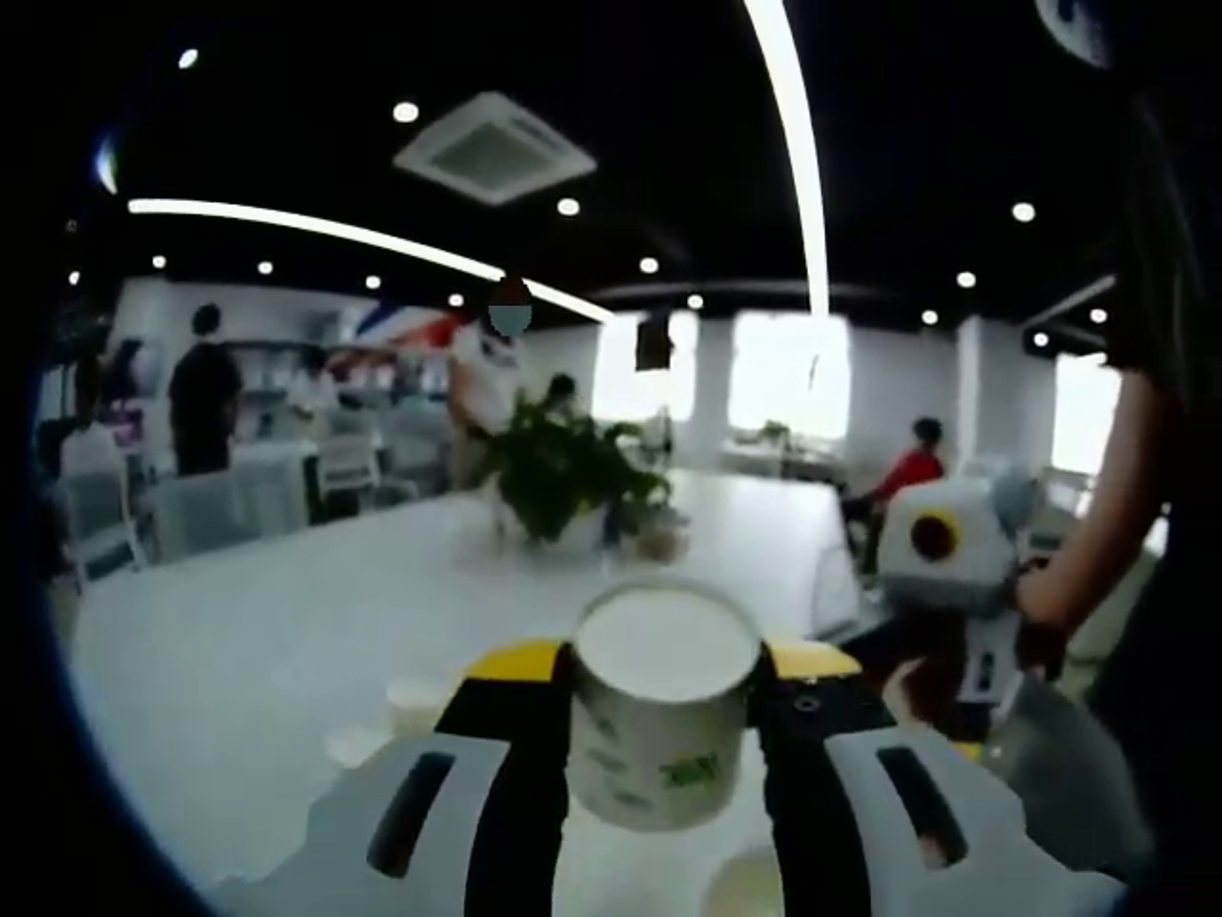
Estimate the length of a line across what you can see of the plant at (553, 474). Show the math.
Physical size ~ 38.3 cm
Opposite edges: (484, 460), (665, 499)
Size in pixels = sqrt((665 - 484)**2 + (499 - 460)**2) = 185 px
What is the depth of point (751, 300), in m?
4.91
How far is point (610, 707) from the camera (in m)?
0.09
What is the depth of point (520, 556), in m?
0.78
